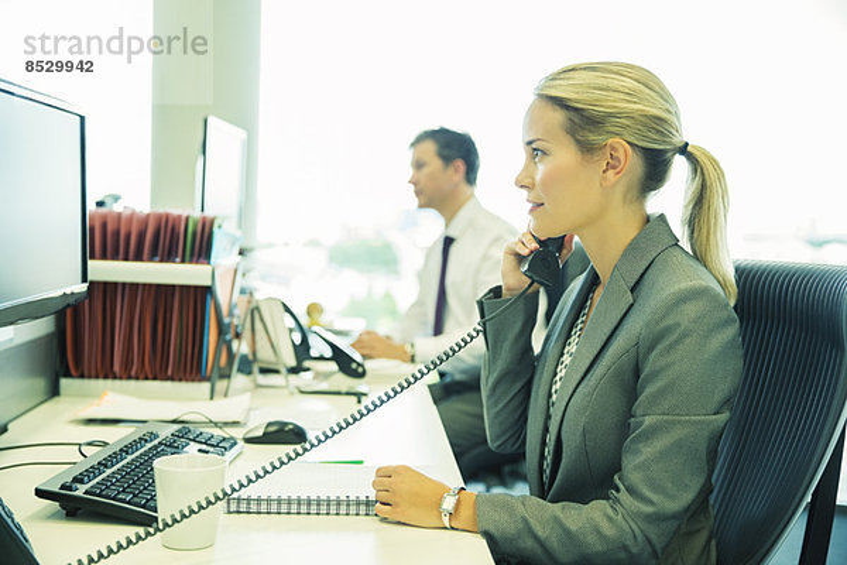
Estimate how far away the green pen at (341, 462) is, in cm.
123.3
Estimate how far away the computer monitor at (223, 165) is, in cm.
238.1
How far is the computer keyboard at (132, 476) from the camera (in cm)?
103.8
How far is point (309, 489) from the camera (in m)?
1.055
